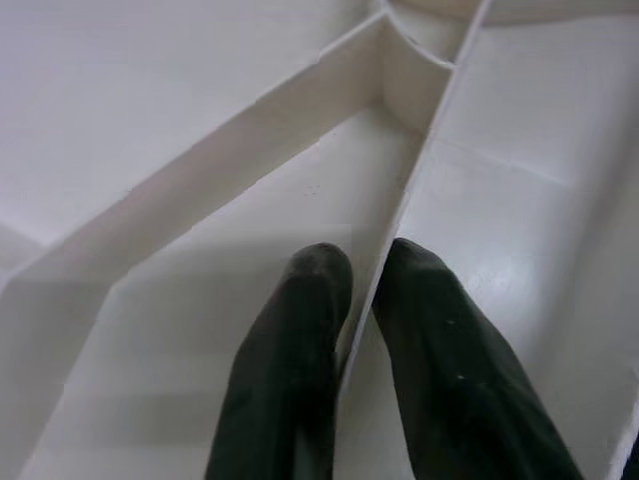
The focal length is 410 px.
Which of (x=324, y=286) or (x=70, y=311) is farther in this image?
(x=70, y=311)

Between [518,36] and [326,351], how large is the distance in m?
0.115

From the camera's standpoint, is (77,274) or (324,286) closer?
(324,286)

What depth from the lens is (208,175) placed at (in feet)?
0.366

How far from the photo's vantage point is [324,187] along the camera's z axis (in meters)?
0.123

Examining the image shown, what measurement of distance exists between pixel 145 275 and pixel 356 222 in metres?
0.068

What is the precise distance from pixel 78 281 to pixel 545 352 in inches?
5.16

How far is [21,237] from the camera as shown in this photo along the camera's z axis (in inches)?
4.86

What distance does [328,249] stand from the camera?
86mm

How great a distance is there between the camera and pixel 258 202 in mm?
124

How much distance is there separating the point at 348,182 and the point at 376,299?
0.047 meters

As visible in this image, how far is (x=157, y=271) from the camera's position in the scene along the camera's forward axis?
12.4cm

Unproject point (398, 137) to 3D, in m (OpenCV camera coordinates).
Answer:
(0.022, -0.029, 0.120)

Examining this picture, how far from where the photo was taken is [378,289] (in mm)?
85

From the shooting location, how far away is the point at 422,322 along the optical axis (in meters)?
0.066

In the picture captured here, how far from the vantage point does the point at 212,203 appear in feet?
0.396

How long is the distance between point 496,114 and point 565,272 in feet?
0.160

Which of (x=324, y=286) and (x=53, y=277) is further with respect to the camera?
(x=53, y=277)

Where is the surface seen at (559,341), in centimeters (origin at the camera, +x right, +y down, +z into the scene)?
(6.0, 2.7, 10.2)

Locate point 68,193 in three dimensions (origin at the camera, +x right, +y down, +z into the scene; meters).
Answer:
(-0.080, -0.013, 0.122)
